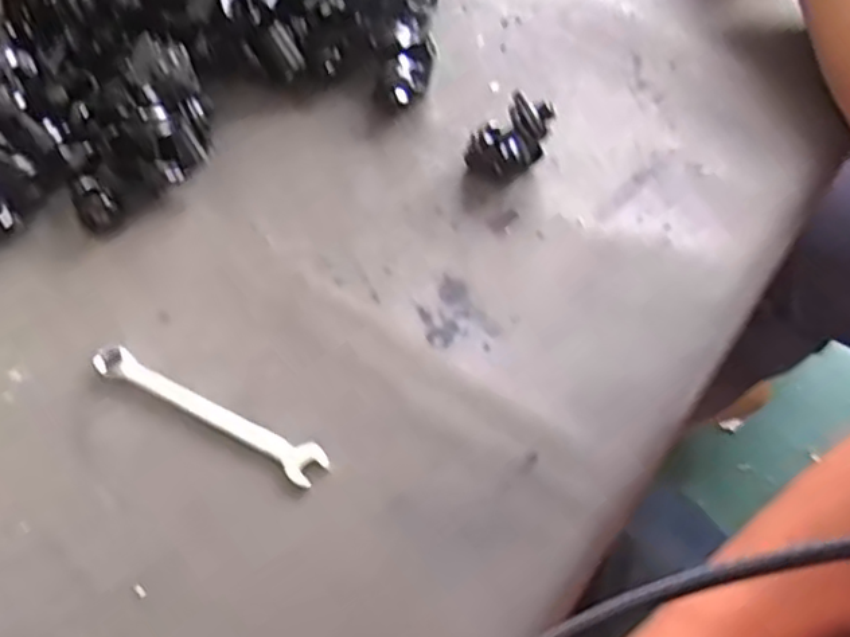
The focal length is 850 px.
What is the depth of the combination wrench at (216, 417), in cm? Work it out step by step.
Opposite edges: (109, 346), (328, 470)
Real size across the line of sight ≈ 15.8 cm
Apparent size = √((328 − 109)² + (470 − 346)²) = 252 px
Distance from the camera = focal length × real size ÷ apparent size = 850 × 15.8 ÷ 252 = 53.3 cm
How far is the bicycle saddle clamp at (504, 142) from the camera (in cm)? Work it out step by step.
Opposite edges: (478, 174), (549, 103)
Real size across the line of sight ≈ 7.1 cm
Apparent size = √((549 − 478)² + (174 − 103)²) = 100 px
Distance from the camera = focal length × real size ÷ apparent size = 850 × 7.1 ÷ 100 = 60.4 cm
